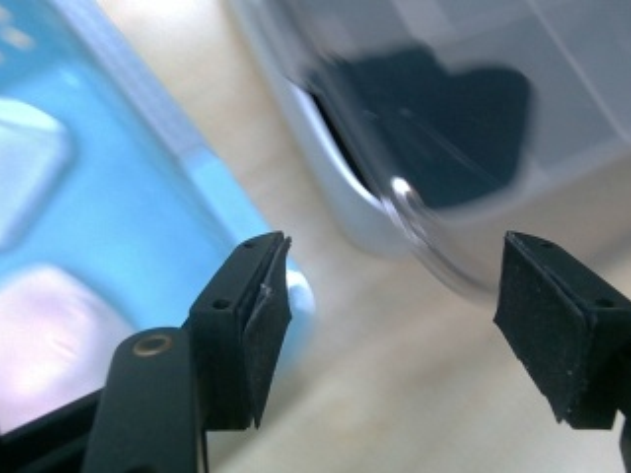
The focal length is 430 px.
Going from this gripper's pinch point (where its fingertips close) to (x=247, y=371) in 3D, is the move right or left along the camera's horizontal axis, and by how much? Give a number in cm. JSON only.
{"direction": "left", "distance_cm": 3.1}

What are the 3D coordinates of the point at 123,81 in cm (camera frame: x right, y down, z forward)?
(-6.1, -4.9, 14.2)

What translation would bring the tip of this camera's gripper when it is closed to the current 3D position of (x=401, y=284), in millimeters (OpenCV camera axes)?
(23, 16, 96)

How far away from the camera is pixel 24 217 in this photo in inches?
8.16

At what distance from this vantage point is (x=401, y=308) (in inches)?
8.06

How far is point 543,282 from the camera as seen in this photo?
0.080 meters

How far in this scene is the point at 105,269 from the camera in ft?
0.677

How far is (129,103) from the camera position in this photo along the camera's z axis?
145 mm

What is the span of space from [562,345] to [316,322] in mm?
137

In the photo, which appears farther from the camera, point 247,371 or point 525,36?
point 525,36

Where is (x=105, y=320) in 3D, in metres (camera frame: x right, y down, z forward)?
(-0.087, 0.035, 0.186)

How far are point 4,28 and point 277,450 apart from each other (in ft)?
0.746

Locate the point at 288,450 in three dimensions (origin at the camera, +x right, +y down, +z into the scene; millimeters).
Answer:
(-11, 93, 187)

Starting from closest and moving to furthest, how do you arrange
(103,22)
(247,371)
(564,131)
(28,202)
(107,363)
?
(247,371), (103,22), (107,363), (28,202), (564,131)

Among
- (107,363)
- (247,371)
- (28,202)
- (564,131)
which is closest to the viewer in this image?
(247,371)

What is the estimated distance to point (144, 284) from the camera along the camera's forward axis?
0.204 meters

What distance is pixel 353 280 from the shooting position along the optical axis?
20.8 cm

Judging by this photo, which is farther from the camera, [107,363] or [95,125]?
[95,125]

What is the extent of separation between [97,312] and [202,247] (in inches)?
2.01

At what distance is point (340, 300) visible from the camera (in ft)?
0.674

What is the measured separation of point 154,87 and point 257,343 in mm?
100

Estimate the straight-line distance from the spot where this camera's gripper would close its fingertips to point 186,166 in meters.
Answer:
0.069

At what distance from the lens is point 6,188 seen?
0.658 feet

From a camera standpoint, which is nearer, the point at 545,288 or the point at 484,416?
the point at 545,288

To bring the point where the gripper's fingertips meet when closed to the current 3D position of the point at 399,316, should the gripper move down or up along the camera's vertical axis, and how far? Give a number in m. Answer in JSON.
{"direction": "down", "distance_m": 0.031}

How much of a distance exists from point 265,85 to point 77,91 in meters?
0.095

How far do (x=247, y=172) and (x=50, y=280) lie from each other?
0.099 meters
